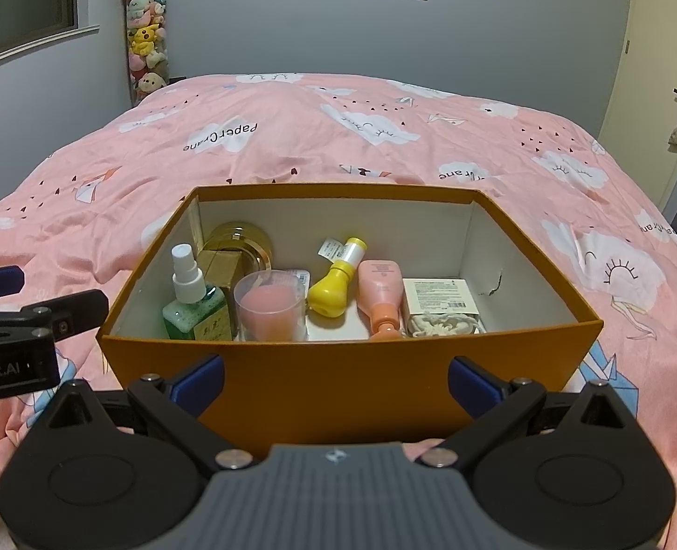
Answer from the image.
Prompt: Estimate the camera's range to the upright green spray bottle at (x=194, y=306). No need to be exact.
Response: It's 24 centimeters away.

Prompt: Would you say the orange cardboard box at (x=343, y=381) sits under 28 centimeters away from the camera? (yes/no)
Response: yes

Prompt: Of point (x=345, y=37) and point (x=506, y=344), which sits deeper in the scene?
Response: I'd go with point (x=345, y=37).

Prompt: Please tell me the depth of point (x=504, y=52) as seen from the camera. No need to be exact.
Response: Estimated at 171 centimeters.

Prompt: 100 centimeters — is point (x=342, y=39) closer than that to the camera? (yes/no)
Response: no

